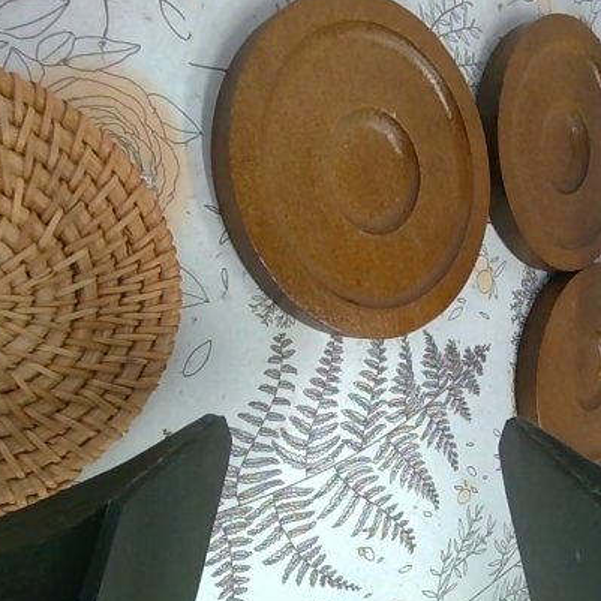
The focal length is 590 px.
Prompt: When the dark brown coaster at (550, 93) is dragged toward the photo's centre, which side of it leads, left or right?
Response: left

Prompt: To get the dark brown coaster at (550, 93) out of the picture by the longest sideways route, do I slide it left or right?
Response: left

